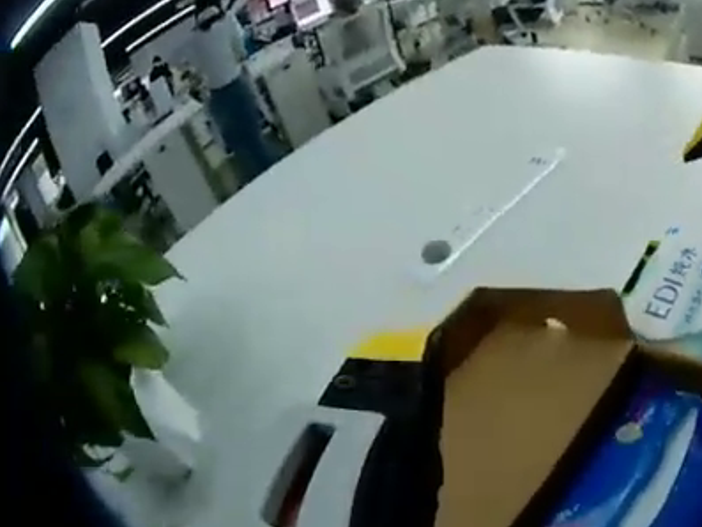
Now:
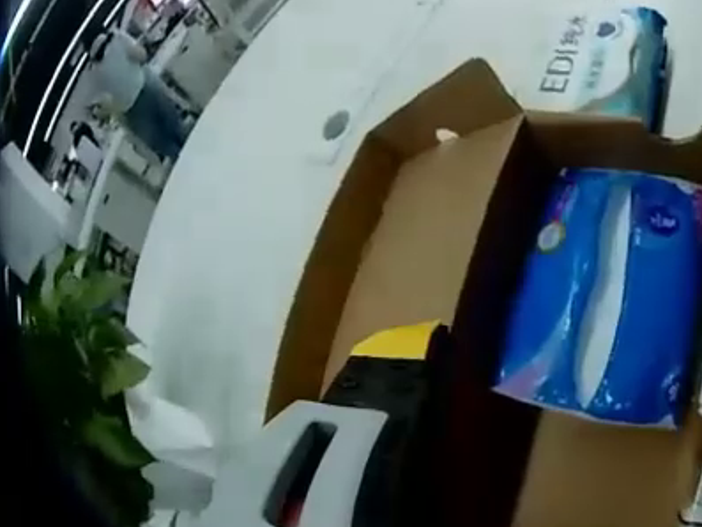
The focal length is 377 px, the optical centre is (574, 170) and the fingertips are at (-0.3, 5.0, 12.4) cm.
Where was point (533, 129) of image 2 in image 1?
[639, 355]
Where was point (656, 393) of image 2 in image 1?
out of view
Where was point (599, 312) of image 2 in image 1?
[650, 495]
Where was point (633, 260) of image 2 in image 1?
[687, 464]
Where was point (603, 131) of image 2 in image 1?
[693, 370]
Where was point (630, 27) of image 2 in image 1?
out of view
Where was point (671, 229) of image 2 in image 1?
out of view
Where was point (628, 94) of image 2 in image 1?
out of view
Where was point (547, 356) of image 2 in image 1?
[599, 516]
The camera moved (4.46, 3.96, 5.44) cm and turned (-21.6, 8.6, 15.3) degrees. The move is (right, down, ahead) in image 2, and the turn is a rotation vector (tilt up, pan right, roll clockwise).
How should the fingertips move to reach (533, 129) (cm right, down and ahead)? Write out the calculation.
Match in image 1: (639, 355)
Lens distortion: too large to triangulate
Estimated depth: about 19.4 cm
Right of the camera = (x - centre x) * depth / focal length = (533 - 574) * 19.4 / 377 = -2.1 cm
Down from the camera = (y - centre y) * depth / focal length = (129 - 170) * 19.4 / 377 = -2.1 cm
Offset = (right, down, depth) - fingertips = (-2.1, -2.1, 19.4) - (-0.3, 5.0, 12.4) = (-1.8, -7.1, 7.0) cm
Would closing now pinch that exact spot? no
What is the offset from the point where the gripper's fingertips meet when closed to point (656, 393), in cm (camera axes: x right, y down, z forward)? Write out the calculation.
Match in image 1: out of view, so can't triangulate
Estimated depth: about 14.5 cm
Right of the camera: about 3.7 cm
Down from the camera: about 10.0 cm
Offset = (right, down, depth) - fingertips = (3.7, 10.0, 14.5) - (-0.3, 5.0, 12.4) = (4.0, 5.0, 2.1) cm
Would closing now pinch that exact spot? no
